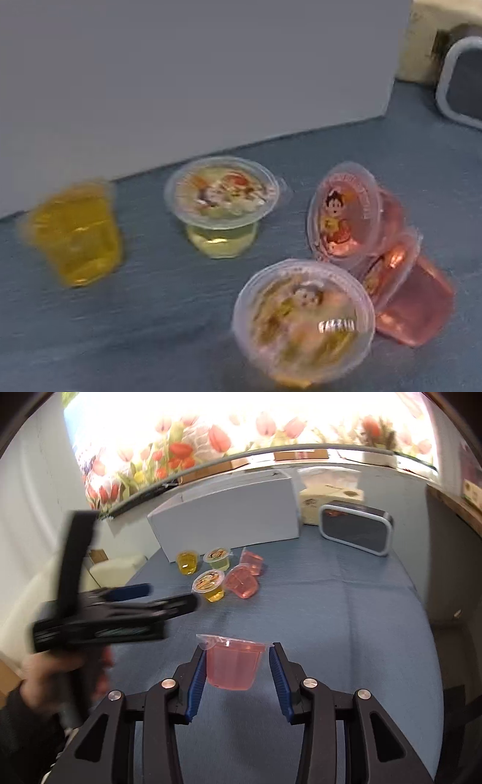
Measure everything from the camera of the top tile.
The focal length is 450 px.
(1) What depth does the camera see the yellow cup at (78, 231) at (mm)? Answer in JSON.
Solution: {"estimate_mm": 178}
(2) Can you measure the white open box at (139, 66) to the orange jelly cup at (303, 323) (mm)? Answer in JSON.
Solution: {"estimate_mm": 139}
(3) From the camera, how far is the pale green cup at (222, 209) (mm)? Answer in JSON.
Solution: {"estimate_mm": 184}
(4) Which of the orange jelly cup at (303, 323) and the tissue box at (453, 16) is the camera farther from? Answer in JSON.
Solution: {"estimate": "tissue box"}
